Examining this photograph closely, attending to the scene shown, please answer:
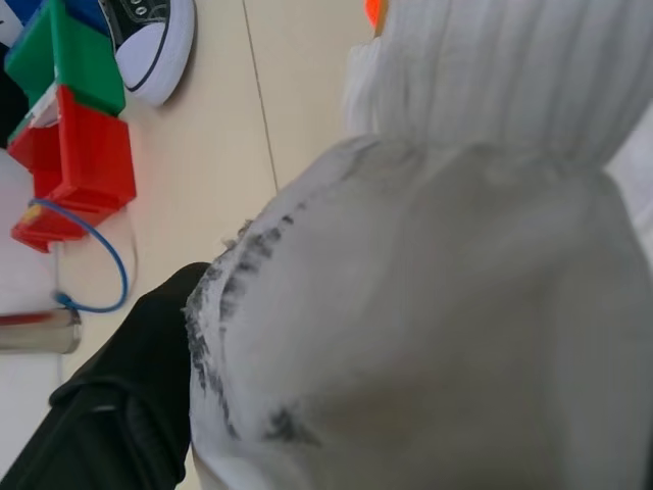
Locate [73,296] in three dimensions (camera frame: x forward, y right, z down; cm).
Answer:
(50.0, -31.5, 6.1)

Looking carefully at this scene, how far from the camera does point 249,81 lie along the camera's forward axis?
35.1 centimetres

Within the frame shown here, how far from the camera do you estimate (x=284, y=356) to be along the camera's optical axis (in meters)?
0.071

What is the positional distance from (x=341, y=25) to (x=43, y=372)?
508 millimetres

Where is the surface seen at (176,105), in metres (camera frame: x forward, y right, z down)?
(0.414, -0.154, -0.148)

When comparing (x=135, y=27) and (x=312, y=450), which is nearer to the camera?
(x=312, y=450)

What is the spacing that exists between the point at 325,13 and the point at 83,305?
424 millimetres

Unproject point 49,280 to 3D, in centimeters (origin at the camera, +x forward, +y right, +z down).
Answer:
(52.1, -36.0, 4.2)

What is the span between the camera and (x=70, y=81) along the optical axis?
421 mm

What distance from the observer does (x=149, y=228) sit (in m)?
0.419

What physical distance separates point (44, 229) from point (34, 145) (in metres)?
0.108

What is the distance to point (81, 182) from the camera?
1.295ft

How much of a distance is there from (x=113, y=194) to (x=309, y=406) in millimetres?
429

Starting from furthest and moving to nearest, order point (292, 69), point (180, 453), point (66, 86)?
point (66, 86) → point (292, 69) → point (180, 453)

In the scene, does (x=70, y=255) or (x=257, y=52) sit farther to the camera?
(x=70, y=255)

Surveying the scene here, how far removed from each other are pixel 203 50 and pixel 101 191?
0.582 ft

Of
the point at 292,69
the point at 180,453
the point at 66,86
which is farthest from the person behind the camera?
the point at 66,86

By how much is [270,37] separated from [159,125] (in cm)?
16.5

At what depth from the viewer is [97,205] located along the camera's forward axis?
42.6cm

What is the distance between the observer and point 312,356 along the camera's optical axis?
0.072 m

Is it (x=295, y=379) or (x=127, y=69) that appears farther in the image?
(x=127, y=69)

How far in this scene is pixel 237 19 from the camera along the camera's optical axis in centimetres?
36.9

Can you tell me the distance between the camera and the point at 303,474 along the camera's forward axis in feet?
0.210
